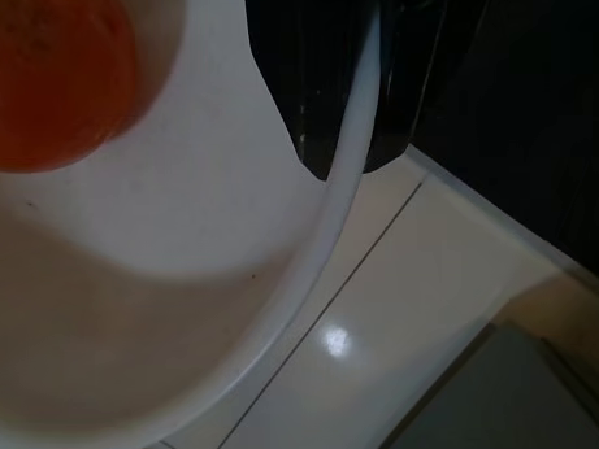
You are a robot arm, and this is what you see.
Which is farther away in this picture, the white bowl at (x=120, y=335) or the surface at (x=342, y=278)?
the surface at (x=342, y=278)
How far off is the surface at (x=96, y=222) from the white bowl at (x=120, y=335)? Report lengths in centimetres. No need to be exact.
about 4 centimetres
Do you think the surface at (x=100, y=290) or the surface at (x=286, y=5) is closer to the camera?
the surface at (x=286, y=5)
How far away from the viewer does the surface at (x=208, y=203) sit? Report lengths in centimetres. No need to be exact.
about 13 centimetres
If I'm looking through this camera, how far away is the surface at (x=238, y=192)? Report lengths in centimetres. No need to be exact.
about 12 centimetres
